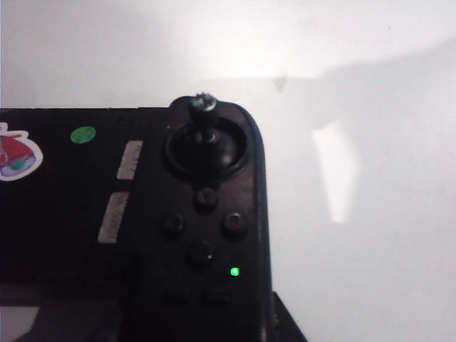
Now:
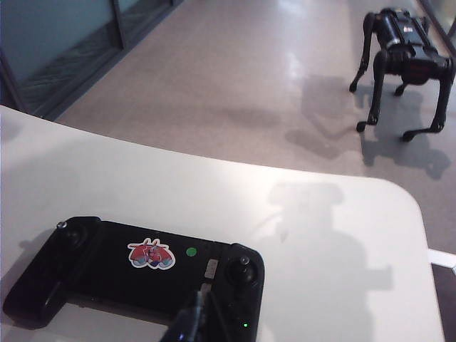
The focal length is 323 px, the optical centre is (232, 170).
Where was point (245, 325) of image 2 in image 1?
[234, 271]
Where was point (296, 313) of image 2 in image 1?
[339, 213]
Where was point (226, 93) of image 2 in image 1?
out of view
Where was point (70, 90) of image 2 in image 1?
out of view
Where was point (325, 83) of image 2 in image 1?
out of view
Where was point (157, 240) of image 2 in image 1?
[3, 125]
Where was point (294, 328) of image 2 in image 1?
[344, 245]
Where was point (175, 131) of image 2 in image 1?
hidden
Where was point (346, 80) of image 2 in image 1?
out of view
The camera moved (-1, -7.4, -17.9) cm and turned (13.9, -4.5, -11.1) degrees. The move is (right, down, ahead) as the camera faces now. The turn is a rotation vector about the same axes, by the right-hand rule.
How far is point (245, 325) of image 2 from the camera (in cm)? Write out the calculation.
Same point in image 1: (234, 271)
Lens distortion: small
With the camera's turn undone = (234, 271) rotated by (-13.9, 4.5, 11.1) degrees = (231, 367)
Disparity in y = 367 - 325 = 42 px
Pixels from centre = 367 - 170 = 197 px
Depth = (focal length · move down - pixels from centre · move ahead) / disparity = (323 · (-7.4) - 197 · (-17.9)) / 42 = (-2390.2 - (-3526.3)) / 42 = 1136.1 / 42 = 27.0 cm
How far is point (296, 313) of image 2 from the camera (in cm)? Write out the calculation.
Same point in image 1: (339, 213)
Lens distortion: small
With the camera's turn undone = (339, 213) rotated by (-13.9, 4.5, 11.1) degrees = (358, 325)
Disparity in x = 358 - 296 = 62 px
Pixels from centre = 358 - 232 = 126 px
Depth = (focal length · move right - pixels from centre · move ahead) / disparity = (323 · (-1) - 126 · (-17.9)) / 62 = (-323 - (-2255.4)) / 62 = 1932.4 / 62 = 31.2 cm
